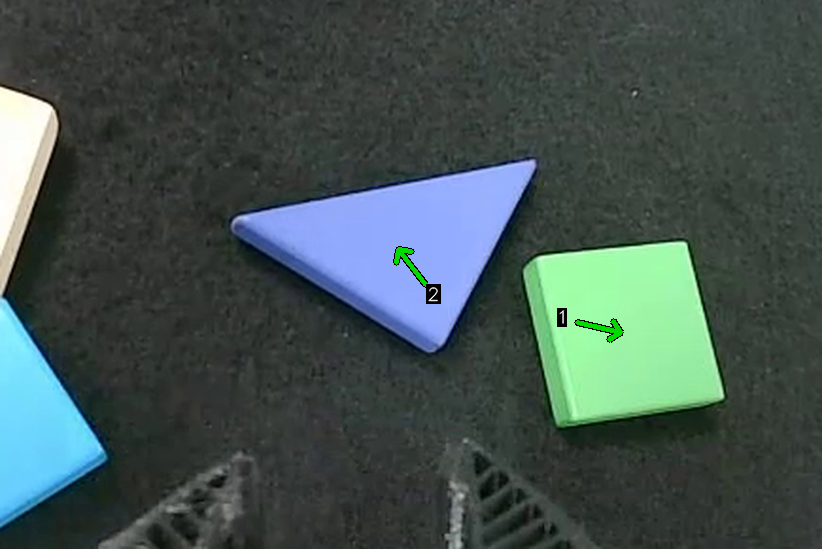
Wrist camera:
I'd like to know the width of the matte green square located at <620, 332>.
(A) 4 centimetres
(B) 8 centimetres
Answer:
A
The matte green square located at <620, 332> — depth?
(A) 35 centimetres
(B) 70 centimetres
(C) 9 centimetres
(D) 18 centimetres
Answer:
D
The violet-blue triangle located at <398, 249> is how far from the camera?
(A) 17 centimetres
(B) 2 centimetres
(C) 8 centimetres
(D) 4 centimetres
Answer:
A
